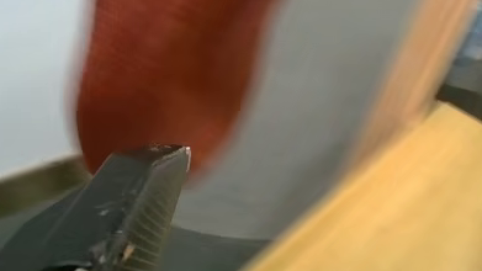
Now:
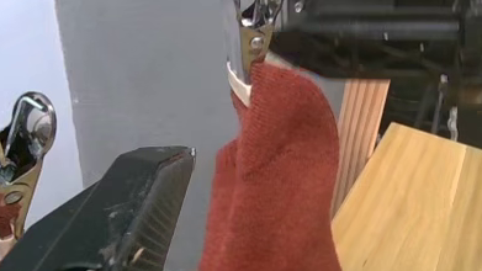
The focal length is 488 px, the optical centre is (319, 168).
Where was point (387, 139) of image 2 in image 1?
[436, 116]
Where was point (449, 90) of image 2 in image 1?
moved
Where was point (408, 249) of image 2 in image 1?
[437, 230]
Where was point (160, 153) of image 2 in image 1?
on the gripper
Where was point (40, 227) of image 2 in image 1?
on the gripper
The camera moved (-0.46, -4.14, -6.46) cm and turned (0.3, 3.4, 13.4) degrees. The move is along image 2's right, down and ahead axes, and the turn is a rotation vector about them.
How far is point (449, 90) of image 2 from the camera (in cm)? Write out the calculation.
Match in image 1: it moved, so can't triangulate
Depth by eye ≈ 18.3 cm
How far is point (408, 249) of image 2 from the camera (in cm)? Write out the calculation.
Match in image 1: (437, 230)
Lens distortion: small
Without the rotation = (437, 230) rotated by (-0.3, -3.4, -13.4) degrees = (418, 206)
Shift in y = 206 - 249 = -43 px
Pixels from centre = 206 - 168 = 38 px
Depth = (focal length · move down - pixels from centre · move ahead) / shift = (488 · (-4.14) - 38 · (-6.46)) / (-43) = (-2020.32 - (-245.48)) / (-43) = -1774.84 / (-43) = 41.3 cm
